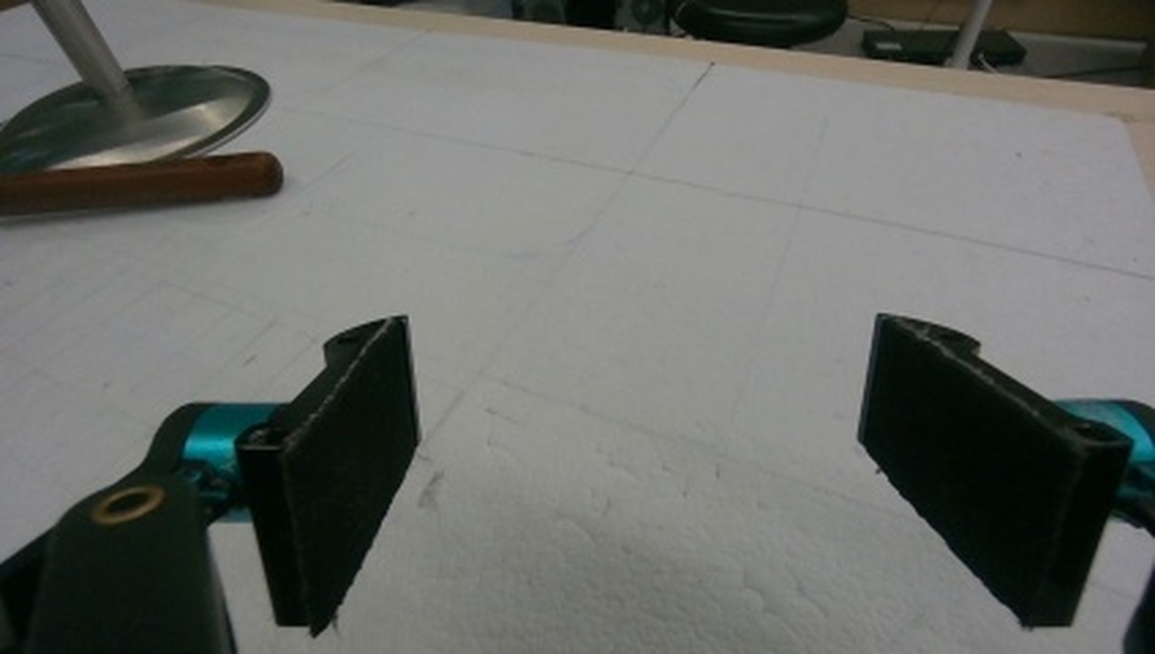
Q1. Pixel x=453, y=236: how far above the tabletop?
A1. It's 0.0 cm up.

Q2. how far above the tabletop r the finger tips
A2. The drop is 5.2 cm.

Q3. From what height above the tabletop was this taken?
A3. It's 13.6 cm up.

